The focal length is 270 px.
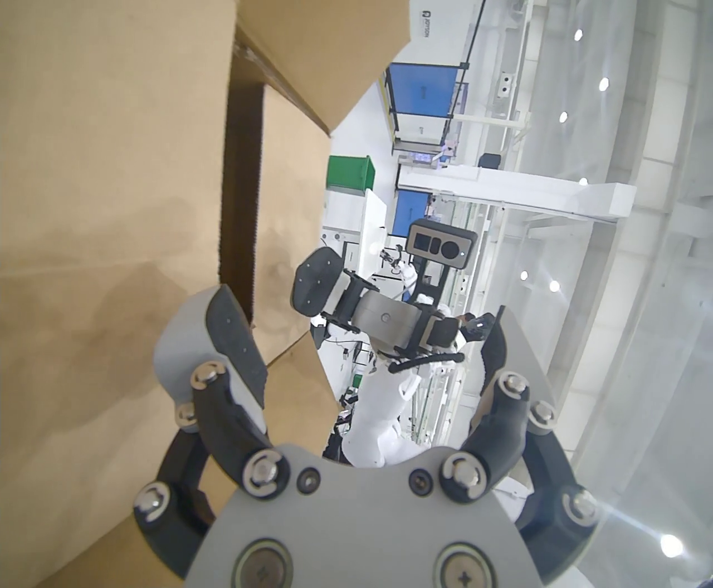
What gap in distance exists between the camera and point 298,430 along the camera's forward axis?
0.267 meters

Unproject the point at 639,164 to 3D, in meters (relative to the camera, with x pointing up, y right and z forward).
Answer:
(2.019, 4.288, 3.752)

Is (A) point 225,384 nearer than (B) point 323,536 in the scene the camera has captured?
No

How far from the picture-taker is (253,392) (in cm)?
9.4

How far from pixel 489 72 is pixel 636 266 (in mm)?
4568

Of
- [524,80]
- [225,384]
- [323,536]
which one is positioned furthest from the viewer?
[524,80]

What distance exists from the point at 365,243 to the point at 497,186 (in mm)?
4711

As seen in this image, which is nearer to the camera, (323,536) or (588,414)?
(323,536)

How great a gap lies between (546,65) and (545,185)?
243.5 cm

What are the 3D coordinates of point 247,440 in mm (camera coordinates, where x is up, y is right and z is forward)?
(-37, -30, 66)

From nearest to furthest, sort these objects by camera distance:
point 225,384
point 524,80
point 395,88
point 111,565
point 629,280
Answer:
point 225,384, point 111,565, point 395,88, point 629,280, point 524,80

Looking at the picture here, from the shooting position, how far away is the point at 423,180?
220.74 inches

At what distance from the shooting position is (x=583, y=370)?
4862 millimetres

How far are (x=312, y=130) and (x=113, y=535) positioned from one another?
308 millimetres

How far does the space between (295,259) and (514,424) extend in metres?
0.241

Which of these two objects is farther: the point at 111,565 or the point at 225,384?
the point at 111,565

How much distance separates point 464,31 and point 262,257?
350.4 centimetres

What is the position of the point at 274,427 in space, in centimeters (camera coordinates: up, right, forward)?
(-11.9, -7.9, 23.4)

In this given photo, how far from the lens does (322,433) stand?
30.7cm

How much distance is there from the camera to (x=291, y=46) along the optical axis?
0.161m

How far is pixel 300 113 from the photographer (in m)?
0.219

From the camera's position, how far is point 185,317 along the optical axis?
0.087m

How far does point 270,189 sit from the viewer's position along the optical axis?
202mm
